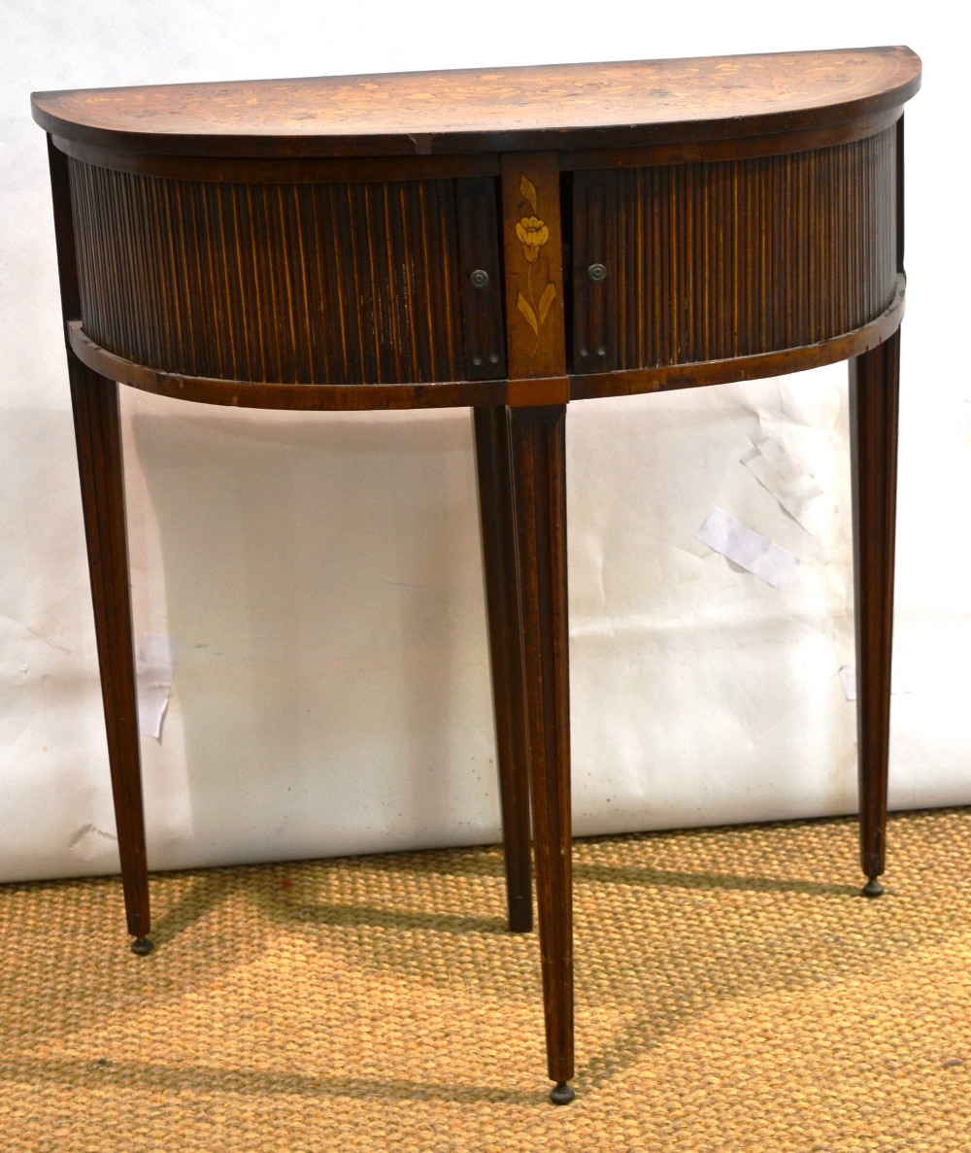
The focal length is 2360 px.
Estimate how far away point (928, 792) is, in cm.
267.6
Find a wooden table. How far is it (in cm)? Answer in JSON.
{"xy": [485, 322], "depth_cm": 189.8}
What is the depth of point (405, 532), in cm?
257.1
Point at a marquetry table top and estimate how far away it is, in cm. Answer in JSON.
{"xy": [490, 110], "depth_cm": 198.3}
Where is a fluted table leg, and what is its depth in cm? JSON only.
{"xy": [549, 710], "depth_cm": 203.9}
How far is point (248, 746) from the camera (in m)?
2.626
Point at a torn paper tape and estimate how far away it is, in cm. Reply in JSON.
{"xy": [748, 548], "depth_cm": 262.2}
